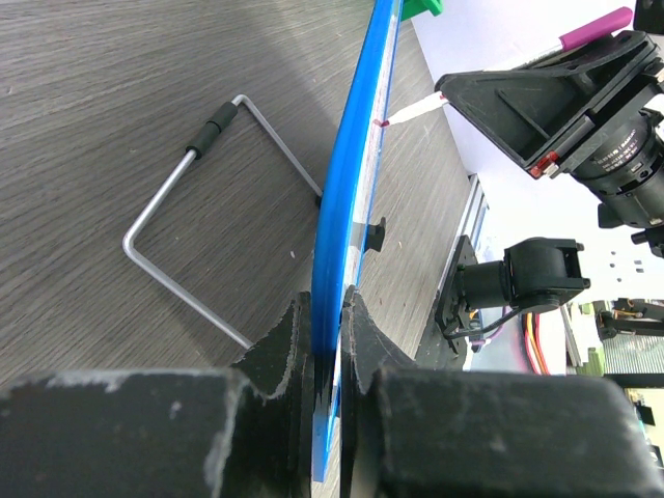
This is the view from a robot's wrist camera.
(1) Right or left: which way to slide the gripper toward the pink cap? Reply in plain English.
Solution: With respect to the fingers, the pink cap is located on the right.
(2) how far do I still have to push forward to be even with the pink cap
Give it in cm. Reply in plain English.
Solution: The forward distance from the fingertips along the approach axis to the pink cap is 19.6 cm.
